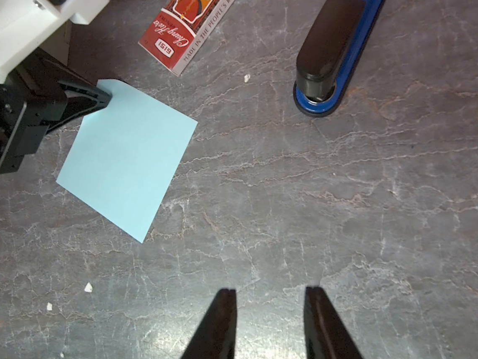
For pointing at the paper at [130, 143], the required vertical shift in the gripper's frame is down.
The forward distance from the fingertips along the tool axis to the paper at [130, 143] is 19 cm.
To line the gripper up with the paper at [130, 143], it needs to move 14 cm to the left.
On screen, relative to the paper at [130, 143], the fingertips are lower.
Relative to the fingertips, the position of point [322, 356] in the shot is lower.
